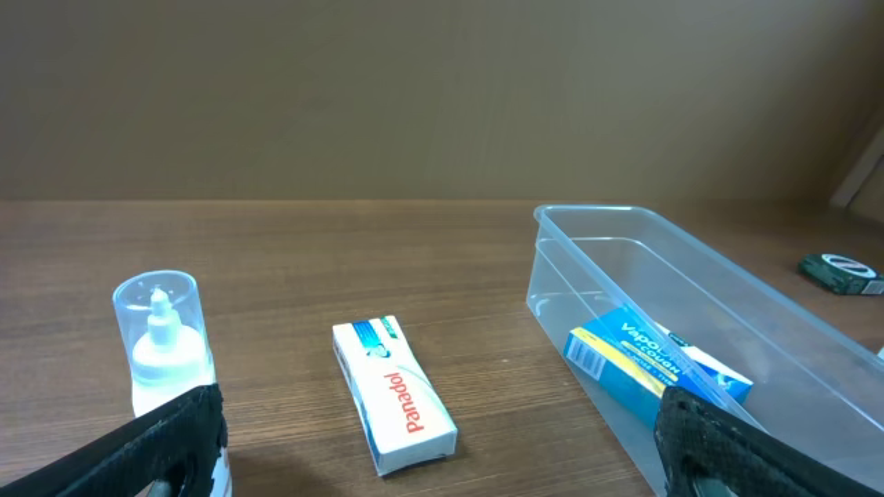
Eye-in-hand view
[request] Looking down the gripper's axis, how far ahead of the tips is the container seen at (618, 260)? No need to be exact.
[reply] 0.33 m
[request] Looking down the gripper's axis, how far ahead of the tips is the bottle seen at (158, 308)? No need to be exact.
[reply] 0.08 m
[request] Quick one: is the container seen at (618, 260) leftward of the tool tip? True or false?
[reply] false
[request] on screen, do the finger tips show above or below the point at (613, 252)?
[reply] below
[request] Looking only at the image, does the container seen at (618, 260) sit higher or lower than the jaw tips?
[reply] higher
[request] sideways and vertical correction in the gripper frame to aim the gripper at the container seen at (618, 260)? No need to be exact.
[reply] right 0.17 m, down 0.13 m
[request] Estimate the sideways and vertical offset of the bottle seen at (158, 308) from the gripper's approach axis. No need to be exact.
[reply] left 0.12 m, down 0.03 m
